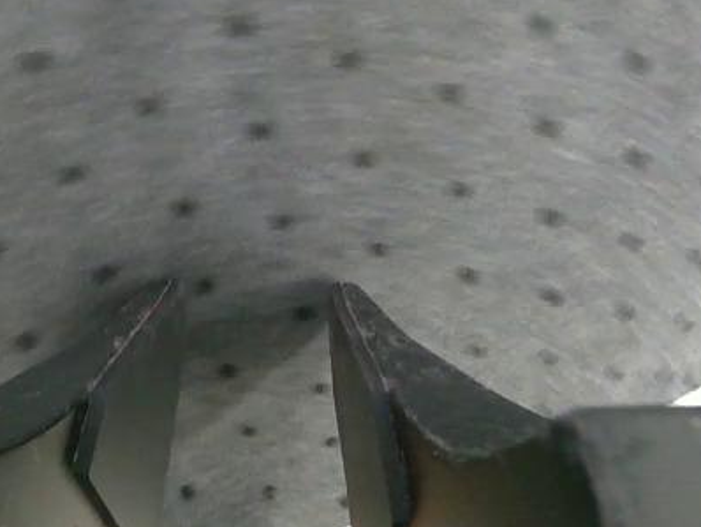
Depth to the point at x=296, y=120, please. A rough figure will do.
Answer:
13 cm.
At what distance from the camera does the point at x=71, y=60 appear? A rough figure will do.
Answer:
11 cm.
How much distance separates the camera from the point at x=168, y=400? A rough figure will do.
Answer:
13 cm.
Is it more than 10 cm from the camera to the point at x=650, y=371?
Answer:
Yes.
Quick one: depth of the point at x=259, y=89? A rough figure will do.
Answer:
13 cm.
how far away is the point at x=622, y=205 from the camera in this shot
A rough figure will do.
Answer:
17 cm.
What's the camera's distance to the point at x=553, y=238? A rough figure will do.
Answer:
17 cm.
